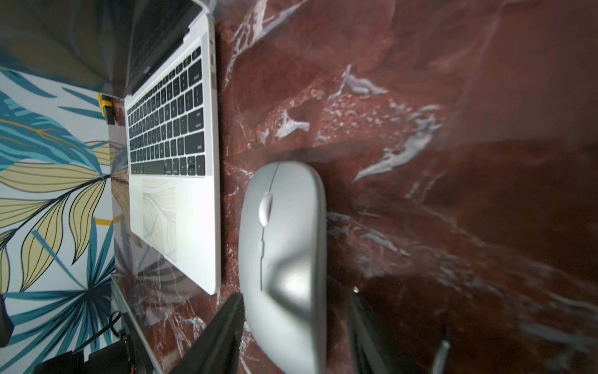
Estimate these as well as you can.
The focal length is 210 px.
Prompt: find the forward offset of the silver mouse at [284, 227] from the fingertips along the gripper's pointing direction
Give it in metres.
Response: 0.018 metres.

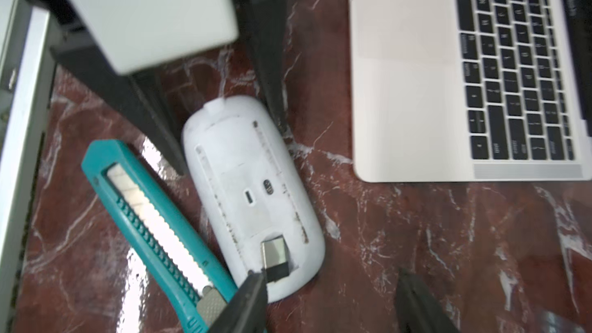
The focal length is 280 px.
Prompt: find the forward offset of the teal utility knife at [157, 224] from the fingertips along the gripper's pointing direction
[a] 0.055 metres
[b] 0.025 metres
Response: [a]

